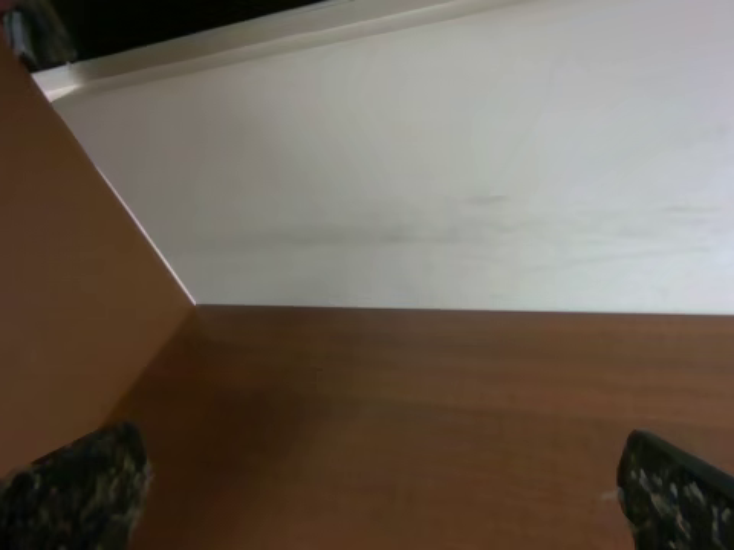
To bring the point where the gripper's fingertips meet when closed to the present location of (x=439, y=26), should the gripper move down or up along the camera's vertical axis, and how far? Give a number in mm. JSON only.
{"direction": "up", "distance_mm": 259}

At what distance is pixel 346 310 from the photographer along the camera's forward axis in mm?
742

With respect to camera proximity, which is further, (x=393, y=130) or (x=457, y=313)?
(x=457, y=313)

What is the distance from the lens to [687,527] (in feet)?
0.250

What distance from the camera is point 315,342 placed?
0.707 metres

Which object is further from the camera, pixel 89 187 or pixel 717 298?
pixel 89 187

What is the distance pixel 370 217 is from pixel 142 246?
0.384 m

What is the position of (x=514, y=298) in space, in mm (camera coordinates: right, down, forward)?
(190, 30, 628)

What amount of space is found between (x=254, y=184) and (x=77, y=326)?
1.019ft

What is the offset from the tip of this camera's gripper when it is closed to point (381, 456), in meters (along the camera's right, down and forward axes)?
(0.012, 0.162, 0.439)

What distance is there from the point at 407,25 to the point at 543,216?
24.3cm

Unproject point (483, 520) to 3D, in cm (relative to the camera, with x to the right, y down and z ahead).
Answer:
(10.8, 22.7, 45.1)

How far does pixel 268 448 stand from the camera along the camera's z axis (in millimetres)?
589

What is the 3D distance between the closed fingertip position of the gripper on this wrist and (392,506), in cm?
44.0

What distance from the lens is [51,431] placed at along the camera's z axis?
0.651 meters

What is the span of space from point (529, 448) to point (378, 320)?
0.283m

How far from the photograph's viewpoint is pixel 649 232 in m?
0.508

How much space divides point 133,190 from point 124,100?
0.481 feet

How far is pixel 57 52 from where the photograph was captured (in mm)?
666

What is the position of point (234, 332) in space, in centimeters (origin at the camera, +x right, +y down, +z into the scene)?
(-20.4, 8.9, 78.1)

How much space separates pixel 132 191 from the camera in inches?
28.89

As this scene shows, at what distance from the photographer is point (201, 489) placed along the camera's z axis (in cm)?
57.2

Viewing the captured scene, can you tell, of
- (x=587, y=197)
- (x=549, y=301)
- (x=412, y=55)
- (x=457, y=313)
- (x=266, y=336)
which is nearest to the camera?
(x=412, y=55)

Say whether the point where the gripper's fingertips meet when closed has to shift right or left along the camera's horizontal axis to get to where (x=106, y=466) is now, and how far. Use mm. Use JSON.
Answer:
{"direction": "left", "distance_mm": 47}

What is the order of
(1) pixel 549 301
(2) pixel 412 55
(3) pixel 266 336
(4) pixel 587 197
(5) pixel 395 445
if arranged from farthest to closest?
(3) pixel 266 336
(1) pixel 549 301
(5) pixel 395 445
(4) pixel 587 197
(2) pixel 412 55

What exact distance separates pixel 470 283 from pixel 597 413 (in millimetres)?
218

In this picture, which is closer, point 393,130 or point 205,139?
point 393,130
